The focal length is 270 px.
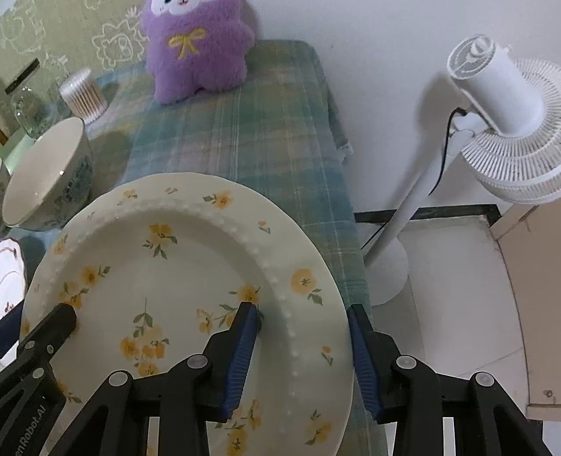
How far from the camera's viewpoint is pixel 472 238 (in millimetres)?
935

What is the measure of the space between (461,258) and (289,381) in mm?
1088

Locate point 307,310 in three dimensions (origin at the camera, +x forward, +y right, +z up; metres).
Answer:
(0.108, 0.011, -0.034)

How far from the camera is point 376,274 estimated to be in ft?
2.932

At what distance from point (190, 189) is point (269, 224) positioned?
0.169 ft

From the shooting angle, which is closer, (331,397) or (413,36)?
(331,397)

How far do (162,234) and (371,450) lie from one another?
0.626ft

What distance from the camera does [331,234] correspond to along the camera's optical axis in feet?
0.648

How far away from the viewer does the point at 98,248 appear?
0.143m

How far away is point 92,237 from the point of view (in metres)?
0.140

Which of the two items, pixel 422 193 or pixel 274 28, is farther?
pixel 422 193

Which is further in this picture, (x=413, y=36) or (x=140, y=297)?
(x=413, y=36)

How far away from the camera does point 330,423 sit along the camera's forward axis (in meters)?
0.084

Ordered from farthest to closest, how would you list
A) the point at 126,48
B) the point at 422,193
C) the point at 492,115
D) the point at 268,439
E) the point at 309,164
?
the point at 422,193 > the point at 126,48 > the point at 492,115 > the point at 309,164 > the point at 268,439

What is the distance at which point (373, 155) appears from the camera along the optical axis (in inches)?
25.48

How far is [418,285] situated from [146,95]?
98.7cm

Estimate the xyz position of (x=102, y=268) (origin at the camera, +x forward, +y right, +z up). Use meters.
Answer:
(0.146, -0.116, -0.024)

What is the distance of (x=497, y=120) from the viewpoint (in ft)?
0.931

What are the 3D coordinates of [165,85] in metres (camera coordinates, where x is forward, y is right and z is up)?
(0.273, -0.141, 0.172)

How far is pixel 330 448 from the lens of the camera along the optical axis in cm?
7.8

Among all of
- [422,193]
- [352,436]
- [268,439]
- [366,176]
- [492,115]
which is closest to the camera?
[268,439]

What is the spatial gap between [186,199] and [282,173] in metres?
0.105

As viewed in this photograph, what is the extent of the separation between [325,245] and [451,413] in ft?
0.482
